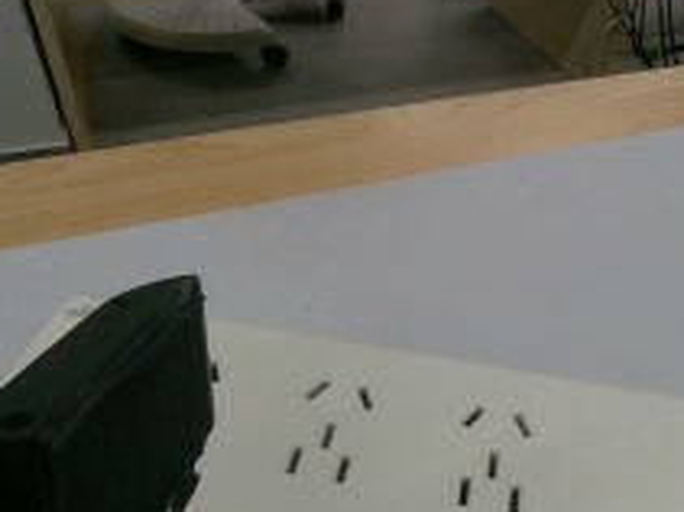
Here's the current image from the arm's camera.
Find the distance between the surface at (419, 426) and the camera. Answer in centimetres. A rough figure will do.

About 19 centimetres

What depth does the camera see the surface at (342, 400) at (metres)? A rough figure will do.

About 0.20 metres

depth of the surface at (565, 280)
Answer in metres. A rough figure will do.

About 0.27 metres

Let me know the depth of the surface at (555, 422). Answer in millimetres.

About 188 millimetres

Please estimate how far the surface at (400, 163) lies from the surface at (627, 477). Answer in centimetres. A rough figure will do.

About 22 centimetres

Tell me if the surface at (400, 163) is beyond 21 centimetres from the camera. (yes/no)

Yes

